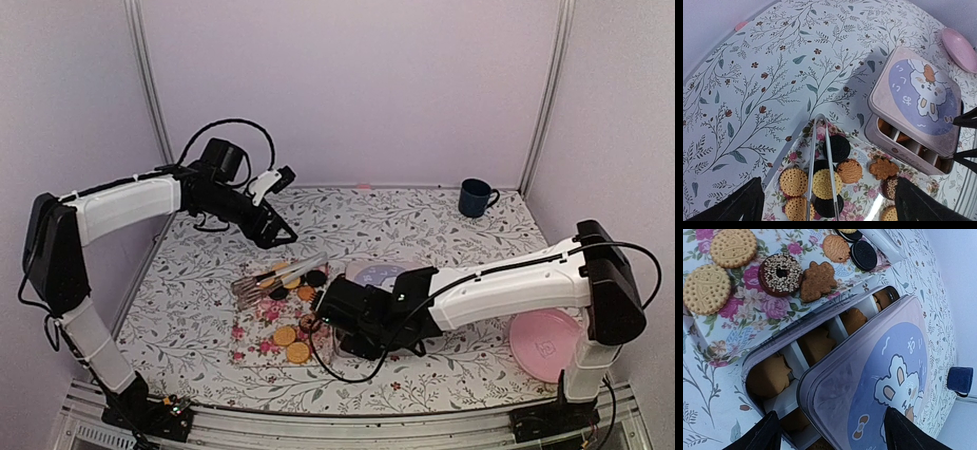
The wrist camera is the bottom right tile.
**Question:** What's the lateral misalignment of the lid at column 875, row 381 relative to the jaws? No need to be exact. Spell it out.
**Answer:** four centimetres right

**Question:** Which way must you shift to be aligned with the floral tray at column 752, row 317: left or right?
**Answer:** left

**Question:** Please tell me if, in the camera image, the end effector must shift up or down to be aimed at the brown leaf-shaped biscuit at column 817, row 280.
**Answer:** up

**Question:** Determine if the brown leaf-shaped biscuit at column 817, row 280 is positioned left of the end effector. Write 1 for yes and 0 for no.
**Answer:** 1

